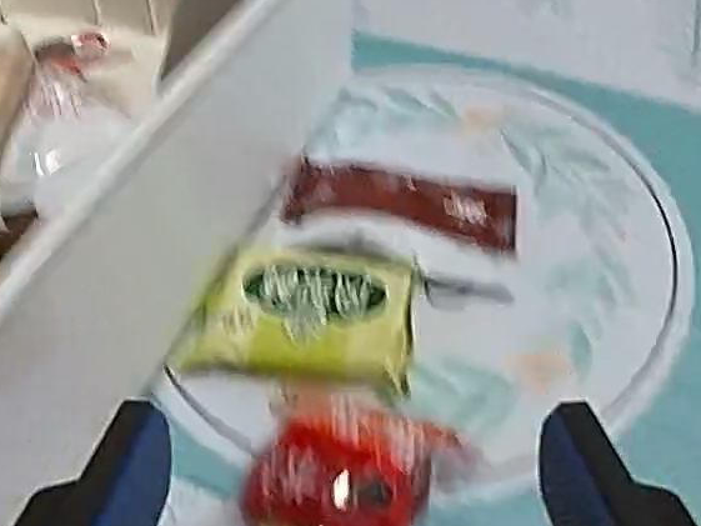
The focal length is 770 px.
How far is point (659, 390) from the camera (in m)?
0.219
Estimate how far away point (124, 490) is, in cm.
9.7
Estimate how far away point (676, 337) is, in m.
0.232
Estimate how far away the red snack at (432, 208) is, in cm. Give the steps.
True span ≈ 8.3 cm
Edge pixels: (290, 188), (516, 220)
Span in pixels = √((516 - 290)² + (220 - 188)²) = 228 px
Distance from the camera = focal length × true span / span in pixels = 770 × 8.3 / 228 = 28.0 cm
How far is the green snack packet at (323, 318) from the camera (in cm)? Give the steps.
True span ≈ 6.5 cm
Edge pixels: (203, 304), (410, 328)
Span in pixels = √((410 - 203)² + (328 - 304)²) = 208 px
Distance from the camera = focal length × true span / span in pixels = 770 × 6.5 / 208 = 24.1 cm
